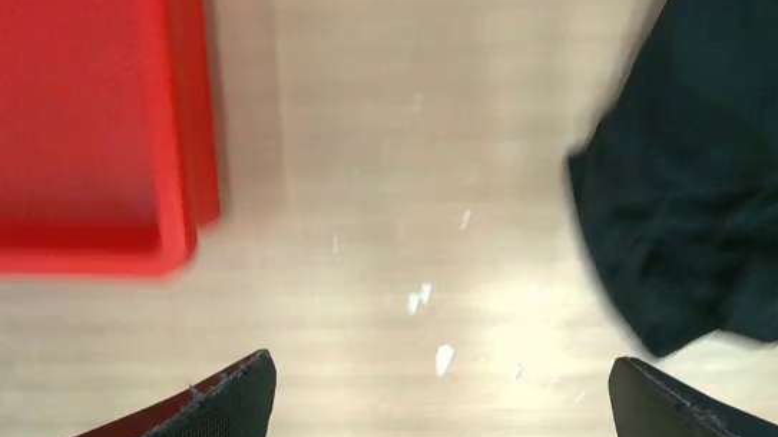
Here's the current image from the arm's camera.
How far is the red tray seen at (x=86, y=106) beyond where the jaws currently end, along the gripper axis? Give it in millimetres. Reply in plain English.
Looking down the gripper's axis, the fingertips are behind the red tray seen at (x=86, y=106) by 223 millimetres.
Tell me the sideways offset of the black t-shirt seen at (x=745, y=164) relative to the end effector. Give it in millimetres. Reply in plain English.
Relative to the jaws, the side-to-side position of the black t-shirt seen at (x=745, y=164) is 159 millimetres to the right.
Lateral offset, tool tip to the red tray seen at (x=86, y=106)? Give it in millimetres. Reply in plain English.
The arm's lateral step to align the jaws with the red tray seen at (x=86, y=106) is 220 millimetres to the left.
Quick one: depth of the black t-shirt seen at (x=745, y=164)? Give it in millimetres. Reply in plain English.
The camera depth at the black t-shirt seen at (x=745, y=164) is 302 millimetres.
